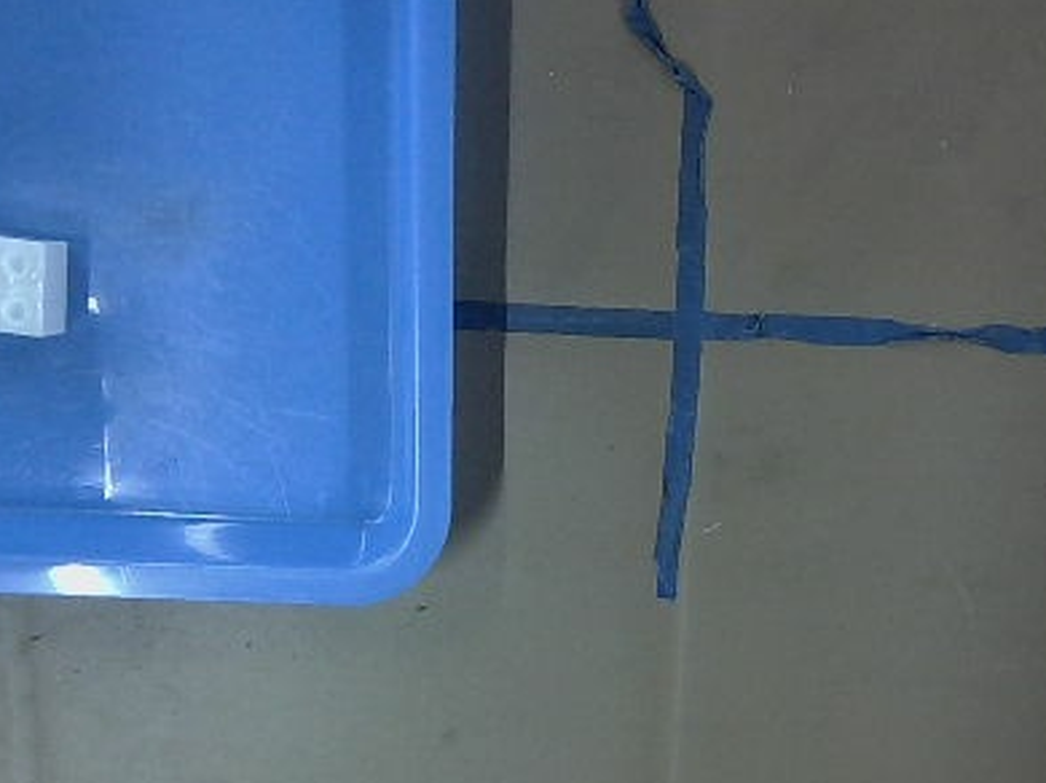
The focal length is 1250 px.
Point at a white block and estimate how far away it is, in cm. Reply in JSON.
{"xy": [4, 282], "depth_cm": 41.8}
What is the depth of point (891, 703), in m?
0.477
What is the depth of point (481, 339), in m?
0.442
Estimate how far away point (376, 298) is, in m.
0.438
